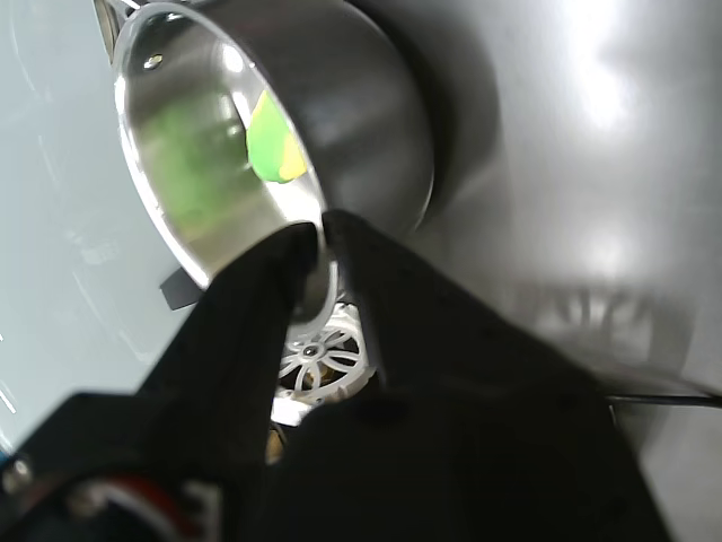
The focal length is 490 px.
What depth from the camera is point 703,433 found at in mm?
212

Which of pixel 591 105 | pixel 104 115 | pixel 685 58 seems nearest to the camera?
pixel 685 58

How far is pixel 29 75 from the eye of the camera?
1.353 feet

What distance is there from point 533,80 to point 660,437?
230mm

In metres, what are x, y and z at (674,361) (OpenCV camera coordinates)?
(0.177, 0.048, 0.211)

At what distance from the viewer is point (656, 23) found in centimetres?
13.6

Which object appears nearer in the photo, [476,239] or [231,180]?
[476,239]

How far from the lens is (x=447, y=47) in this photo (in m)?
0.22

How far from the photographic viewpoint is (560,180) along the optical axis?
0.21 m

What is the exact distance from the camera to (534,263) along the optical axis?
0.25 metres

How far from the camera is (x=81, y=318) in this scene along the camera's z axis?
0.57 m

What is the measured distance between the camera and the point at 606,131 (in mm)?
182

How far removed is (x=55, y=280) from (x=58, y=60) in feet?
0.91

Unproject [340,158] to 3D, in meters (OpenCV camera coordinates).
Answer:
(-0.004, -0.046, 0.192)

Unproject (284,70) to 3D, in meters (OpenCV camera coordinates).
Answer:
(-0.025, -0.079, 0.175)

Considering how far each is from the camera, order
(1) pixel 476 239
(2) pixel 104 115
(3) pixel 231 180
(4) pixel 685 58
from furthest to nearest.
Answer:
(2) pixel 104 115
(3) pixel 231 180
(1) pixel 476 239
(4) pixel 685 58

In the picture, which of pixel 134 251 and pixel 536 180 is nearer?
pixel 536 180

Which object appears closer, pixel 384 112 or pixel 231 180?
pixel 384 112

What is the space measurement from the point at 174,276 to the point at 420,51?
0.47 meters

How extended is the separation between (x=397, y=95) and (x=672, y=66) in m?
0.13

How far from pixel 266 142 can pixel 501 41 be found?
0.520 feet

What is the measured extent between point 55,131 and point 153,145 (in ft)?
0.84

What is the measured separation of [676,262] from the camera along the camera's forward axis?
18.7cm
